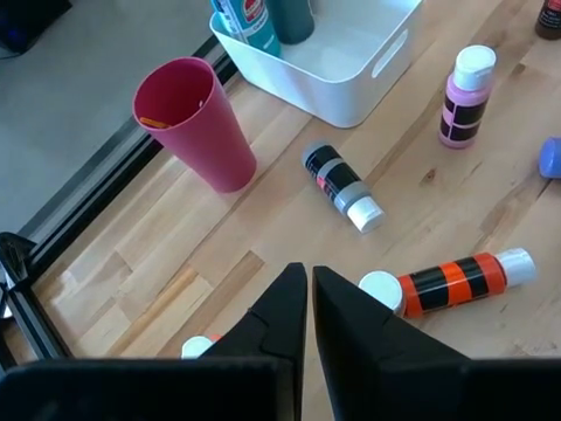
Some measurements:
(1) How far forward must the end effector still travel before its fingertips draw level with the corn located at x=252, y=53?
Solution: not visible
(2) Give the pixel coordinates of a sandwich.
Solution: not in the image
